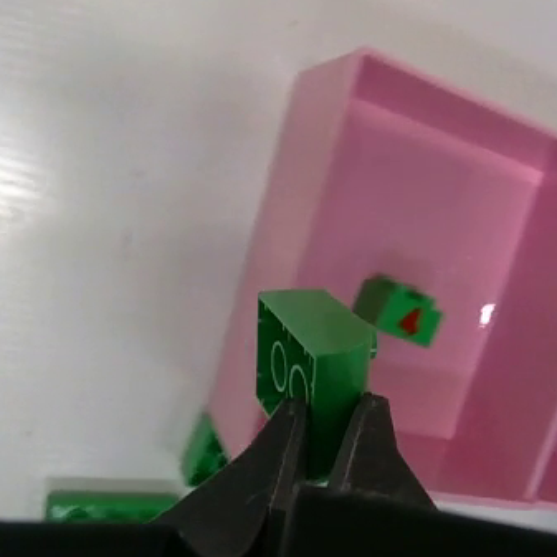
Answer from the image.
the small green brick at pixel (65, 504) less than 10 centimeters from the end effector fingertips no
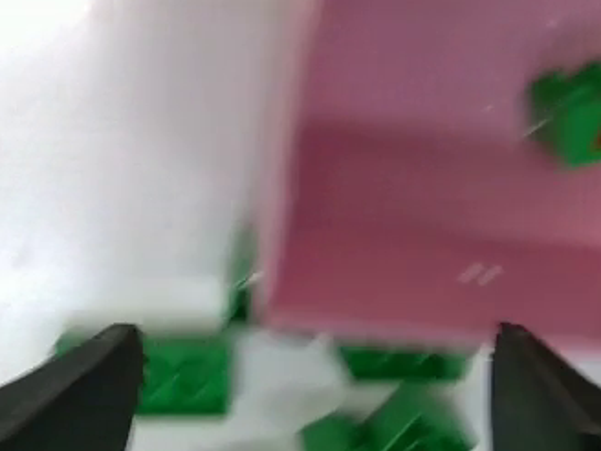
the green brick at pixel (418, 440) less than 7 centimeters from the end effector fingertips no
